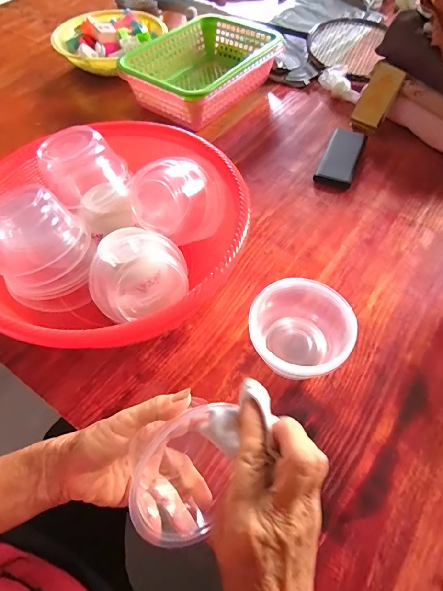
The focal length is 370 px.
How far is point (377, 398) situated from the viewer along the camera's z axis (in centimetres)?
43.8

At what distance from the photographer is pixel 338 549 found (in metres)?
0.365

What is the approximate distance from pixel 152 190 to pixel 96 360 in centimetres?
23.9

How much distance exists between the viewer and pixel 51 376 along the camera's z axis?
45.5 cm

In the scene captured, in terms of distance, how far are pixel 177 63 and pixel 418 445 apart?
2.772ft

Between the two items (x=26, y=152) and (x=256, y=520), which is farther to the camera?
(x=26, y=152)

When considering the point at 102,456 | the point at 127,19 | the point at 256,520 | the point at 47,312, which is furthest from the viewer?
the point at 127,19

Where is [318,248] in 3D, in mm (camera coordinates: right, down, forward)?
(147, -72, 561)

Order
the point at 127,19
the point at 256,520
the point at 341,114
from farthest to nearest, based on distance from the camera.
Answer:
the point at 127,19
the point at 341,114
the point at 256,520

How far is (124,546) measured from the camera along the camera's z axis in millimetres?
467

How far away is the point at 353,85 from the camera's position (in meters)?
0.788

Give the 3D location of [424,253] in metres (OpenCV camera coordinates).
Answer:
(0.299, -0.063, 0.546)

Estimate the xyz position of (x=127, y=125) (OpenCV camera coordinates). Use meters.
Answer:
(-0.136, -0.246, 0.531)

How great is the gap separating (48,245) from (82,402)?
18.8 centimetres

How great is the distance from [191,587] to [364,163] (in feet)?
2.258

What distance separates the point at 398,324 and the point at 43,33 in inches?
47.44

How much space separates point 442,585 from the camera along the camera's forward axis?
34.6 centimetres

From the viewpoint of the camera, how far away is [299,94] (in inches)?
31.43

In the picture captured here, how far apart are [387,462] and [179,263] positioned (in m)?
0.321

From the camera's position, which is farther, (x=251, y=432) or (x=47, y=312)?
(x=47, y=312)

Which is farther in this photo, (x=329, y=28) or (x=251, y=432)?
(x=329, y=28)

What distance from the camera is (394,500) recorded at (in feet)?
1.252

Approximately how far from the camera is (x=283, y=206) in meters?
0.615
